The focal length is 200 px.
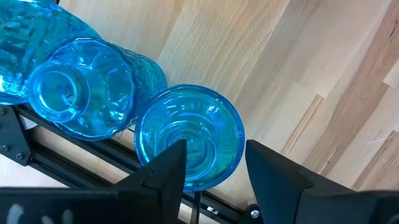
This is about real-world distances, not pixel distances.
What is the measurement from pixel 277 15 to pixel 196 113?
0.450 ft

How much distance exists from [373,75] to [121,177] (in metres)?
0.322

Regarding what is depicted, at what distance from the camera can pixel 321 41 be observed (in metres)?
0.226

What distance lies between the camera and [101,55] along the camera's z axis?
11.4cm

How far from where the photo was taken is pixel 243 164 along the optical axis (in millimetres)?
250

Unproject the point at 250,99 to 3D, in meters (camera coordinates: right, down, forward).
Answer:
(0.059, -0.017, 0.239)

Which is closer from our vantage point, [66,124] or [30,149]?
[66,124]

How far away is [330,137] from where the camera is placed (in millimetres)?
241

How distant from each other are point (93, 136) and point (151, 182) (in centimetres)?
7.6

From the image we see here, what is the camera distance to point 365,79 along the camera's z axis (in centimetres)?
22.9

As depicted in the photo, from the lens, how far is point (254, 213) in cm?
23.2

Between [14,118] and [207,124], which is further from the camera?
[14,118]

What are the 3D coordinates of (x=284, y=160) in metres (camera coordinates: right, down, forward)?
(0.033, 0.019, 0.079)

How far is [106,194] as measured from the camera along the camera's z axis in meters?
0.034

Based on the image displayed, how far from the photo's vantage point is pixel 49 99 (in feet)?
0.318

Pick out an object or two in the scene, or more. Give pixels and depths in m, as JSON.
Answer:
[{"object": "cyan vase", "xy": [189, 136], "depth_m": 0.114}]

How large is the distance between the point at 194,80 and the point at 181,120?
9.1 centimetres

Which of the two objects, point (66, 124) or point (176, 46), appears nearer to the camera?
point (66, 124)
